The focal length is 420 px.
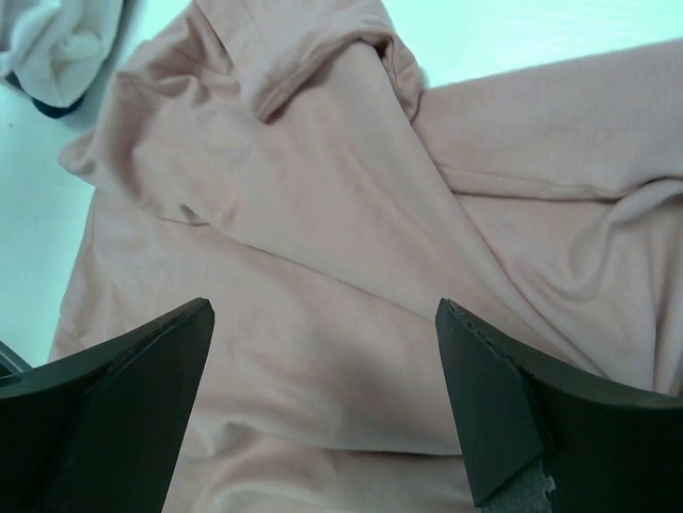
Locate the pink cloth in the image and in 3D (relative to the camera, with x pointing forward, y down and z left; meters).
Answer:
(321,246), at (0.234, -0.009, 0.011)

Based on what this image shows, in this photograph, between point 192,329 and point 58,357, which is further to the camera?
point 58,357

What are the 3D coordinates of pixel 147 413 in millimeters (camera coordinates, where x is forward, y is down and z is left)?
(100, 36, 47)

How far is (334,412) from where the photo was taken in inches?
8.93

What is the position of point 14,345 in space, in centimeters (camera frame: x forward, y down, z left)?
(40.1, 8.0, 31.8)

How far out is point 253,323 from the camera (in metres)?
0.257

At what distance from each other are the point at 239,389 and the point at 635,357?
0.208 metres

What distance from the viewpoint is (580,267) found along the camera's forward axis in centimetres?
17.6

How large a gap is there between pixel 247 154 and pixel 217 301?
96 mm

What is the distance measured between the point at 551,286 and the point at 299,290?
0.131 meters

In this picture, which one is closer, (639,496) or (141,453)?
(639,496)

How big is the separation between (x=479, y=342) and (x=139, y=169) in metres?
0.249

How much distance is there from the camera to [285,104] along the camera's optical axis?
0.247 metres

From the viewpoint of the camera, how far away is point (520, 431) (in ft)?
0.268

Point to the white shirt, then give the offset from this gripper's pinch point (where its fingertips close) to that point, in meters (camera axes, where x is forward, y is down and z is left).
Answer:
(53,48), offset (0.143, -0.168, 0.198)

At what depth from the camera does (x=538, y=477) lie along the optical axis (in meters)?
0.074

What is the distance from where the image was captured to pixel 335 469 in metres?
0.222

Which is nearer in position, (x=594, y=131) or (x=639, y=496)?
(x=639, y=496)

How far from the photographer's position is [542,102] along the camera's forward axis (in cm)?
18.3
